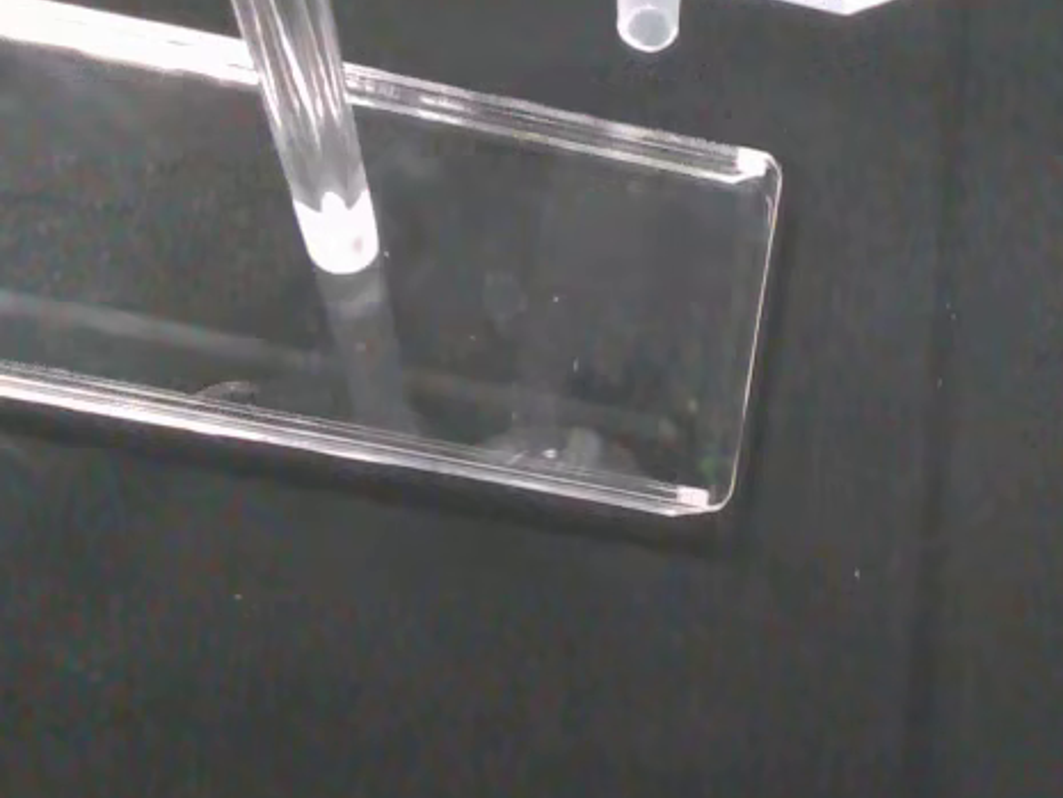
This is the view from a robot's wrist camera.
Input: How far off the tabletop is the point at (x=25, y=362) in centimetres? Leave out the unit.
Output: 0.0
